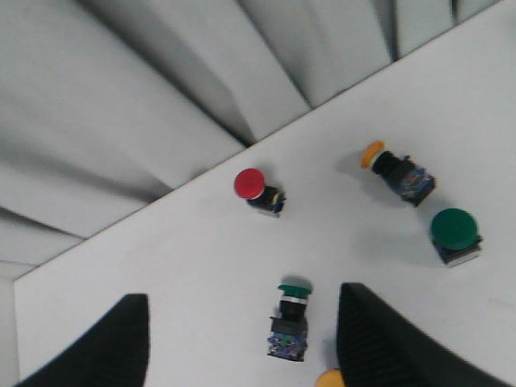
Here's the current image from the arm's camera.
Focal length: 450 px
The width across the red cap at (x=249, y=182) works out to 3.6 centimetres.
